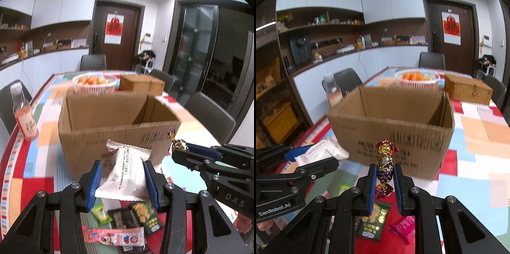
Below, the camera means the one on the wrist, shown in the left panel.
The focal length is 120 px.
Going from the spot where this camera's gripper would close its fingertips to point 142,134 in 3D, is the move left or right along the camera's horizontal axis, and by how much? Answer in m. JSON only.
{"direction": "right", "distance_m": 0.031}

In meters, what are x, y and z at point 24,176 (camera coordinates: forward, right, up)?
(0.212, -0.273, -0.129)

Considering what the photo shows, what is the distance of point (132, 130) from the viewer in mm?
195

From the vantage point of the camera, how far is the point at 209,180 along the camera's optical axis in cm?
8.4

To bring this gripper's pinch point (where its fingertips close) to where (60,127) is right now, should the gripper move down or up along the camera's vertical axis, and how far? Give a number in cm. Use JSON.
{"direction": "up", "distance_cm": 4.2}

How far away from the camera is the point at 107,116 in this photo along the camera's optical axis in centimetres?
33.3

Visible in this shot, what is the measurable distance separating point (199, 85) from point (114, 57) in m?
1.747

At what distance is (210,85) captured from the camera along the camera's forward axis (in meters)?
2.614

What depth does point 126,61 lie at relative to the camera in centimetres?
234.2

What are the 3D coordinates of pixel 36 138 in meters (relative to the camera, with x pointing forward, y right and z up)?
(0.324, -0.308, -0.037)

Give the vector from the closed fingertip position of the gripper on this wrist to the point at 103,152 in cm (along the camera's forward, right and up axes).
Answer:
(7.8, -3.6, -0.4)

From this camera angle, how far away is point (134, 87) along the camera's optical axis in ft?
2.019

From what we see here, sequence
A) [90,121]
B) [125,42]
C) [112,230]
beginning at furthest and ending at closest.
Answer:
[125,42] > [90,121] > [112,230]

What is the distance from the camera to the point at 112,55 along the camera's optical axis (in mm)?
2174

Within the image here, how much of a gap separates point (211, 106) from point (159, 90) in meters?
0.351

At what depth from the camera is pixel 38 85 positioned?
153.4 cm

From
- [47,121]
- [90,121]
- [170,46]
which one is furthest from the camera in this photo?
[170,46]

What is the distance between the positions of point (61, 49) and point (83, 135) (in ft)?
6.572

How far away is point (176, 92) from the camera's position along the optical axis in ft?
6.084

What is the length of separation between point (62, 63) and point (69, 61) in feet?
0.398

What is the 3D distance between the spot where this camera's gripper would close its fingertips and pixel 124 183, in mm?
41

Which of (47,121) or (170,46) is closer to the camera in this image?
(47,121)

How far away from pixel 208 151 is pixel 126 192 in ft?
0.393

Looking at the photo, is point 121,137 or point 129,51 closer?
point 121,137

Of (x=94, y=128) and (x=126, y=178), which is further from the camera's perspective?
(x=94, y=128)

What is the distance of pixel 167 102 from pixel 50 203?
72.5 centimetres

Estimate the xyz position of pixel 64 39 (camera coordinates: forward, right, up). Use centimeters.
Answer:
(146.6, -106.2, 154.5)
